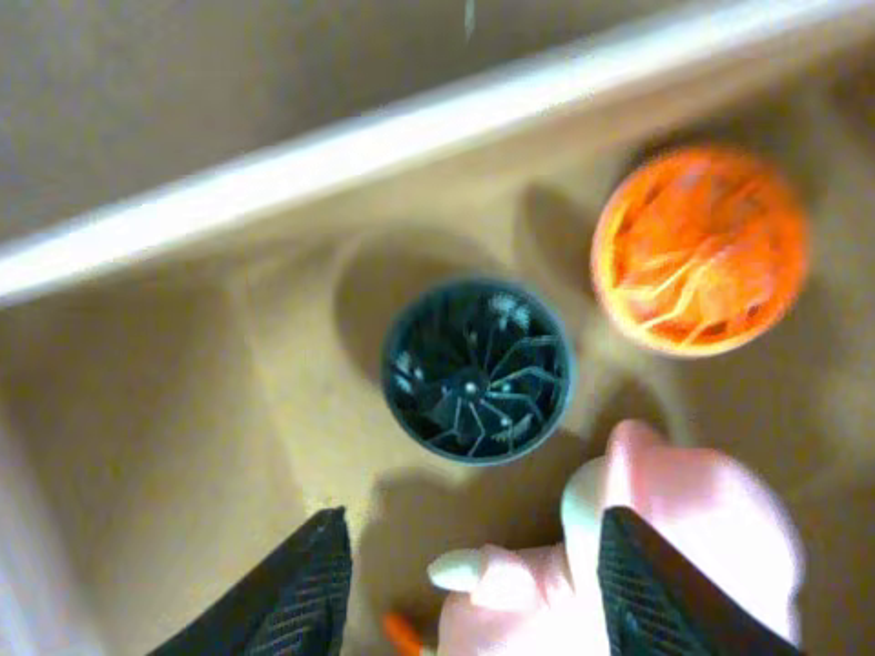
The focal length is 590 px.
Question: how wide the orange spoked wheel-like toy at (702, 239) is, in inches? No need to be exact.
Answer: 2 inches

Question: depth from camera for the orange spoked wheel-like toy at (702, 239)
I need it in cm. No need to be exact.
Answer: 15 centimeters

